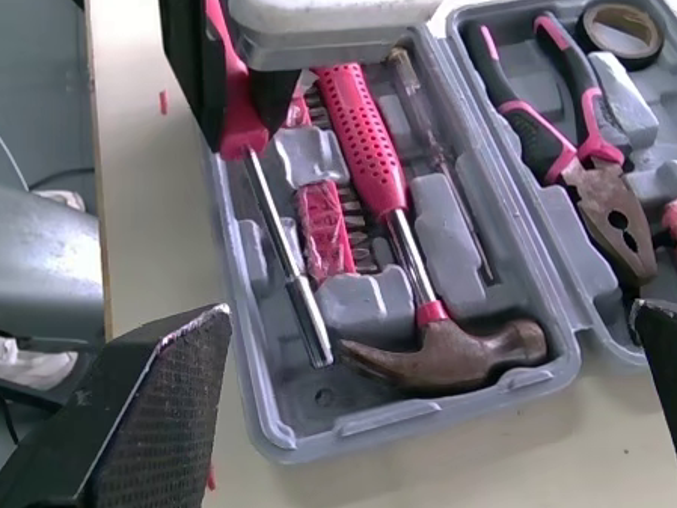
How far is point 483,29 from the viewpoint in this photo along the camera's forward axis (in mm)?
294

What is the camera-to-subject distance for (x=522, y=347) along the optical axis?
0.209m

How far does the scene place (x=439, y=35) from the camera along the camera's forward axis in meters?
0.312

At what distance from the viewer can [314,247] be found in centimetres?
23.5

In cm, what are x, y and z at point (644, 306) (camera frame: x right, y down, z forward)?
(5.0, 0.9, 9.3)

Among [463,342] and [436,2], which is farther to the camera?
[463,342]

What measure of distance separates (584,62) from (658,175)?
69 millimetres

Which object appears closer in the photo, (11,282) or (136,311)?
(136,311)

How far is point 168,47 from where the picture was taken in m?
0.198

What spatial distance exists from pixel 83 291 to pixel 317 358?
257 mm

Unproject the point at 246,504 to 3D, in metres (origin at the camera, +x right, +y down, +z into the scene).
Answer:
(-0.032, 0.086, 0.203)

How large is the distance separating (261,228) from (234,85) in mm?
57

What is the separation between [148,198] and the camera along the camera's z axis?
0.907 ft

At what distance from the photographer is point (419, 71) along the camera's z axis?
28.6cm

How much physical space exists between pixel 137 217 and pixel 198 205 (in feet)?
0.088

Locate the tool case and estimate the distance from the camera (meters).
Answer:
[293,443], 0.193 meters

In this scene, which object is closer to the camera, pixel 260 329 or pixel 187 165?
pixel 260 329

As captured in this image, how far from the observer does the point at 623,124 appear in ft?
0.866
